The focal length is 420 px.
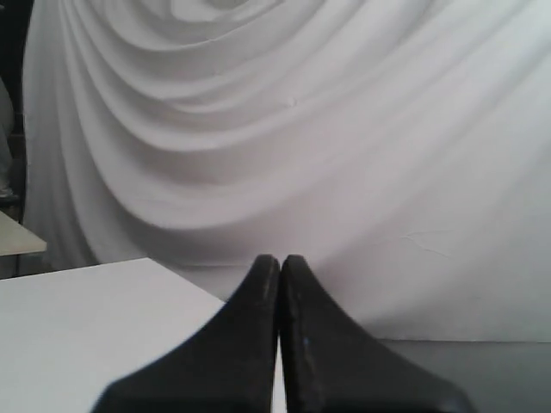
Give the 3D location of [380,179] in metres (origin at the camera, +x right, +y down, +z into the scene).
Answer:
(0.238, -0.022, 0.947)

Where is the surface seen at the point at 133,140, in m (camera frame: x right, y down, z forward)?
(-0.452, -0.156, 1.369)

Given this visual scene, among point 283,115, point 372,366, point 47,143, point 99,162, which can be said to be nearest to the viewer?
point 372,366

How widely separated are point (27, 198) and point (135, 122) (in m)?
0.789

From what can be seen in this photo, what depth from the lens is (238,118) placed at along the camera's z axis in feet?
3.763

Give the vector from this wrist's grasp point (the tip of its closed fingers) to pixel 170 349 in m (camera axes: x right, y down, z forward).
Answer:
(-0.186, 0.251, 0.636)

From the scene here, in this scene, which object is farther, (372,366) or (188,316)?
(188,316)

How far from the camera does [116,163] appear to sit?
56.46 inches

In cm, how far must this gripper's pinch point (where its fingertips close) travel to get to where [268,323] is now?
4.1

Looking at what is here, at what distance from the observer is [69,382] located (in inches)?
25.31

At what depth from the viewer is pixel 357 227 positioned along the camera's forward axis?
97.2 centimetres

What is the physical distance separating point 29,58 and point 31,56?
14 mm

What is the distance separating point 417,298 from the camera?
2.990 ft

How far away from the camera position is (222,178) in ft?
3.899

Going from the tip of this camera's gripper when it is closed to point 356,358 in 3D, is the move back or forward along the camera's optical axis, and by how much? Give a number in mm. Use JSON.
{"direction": "back", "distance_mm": 54}

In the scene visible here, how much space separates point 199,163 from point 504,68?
78.5 centimetres

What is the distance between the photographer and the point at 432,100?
893mm

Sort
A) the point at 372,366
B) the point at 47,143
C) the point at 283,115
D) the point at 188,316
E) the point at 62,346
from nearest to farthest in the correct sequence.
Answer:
1. the point at 372,366
2. the point at 62,346
3. the point at 188,316
4. the point at 283,115
5. the point at 47,143

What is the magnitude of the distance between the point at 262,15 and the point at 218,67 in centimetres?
18.7

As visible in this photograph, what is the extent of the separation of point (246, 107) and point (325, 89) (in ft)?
0.733

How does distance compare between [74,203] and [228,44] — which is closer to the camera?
[228,44]

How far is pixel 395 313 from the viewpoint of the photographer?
940mm

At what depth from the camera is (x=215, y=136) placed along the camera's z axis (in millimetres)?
1192

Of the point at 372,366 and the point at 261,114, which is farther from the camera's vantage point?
the point at 261,114

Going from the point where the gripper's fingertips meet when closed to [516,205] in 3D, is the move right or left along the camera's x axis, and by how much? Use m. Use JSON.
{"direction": "right", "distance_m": 0.453}

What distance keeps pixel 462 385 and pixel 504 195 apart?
0.395 metres

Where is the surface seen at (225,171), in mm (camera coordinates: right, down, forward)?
(-137, -49, 1178)
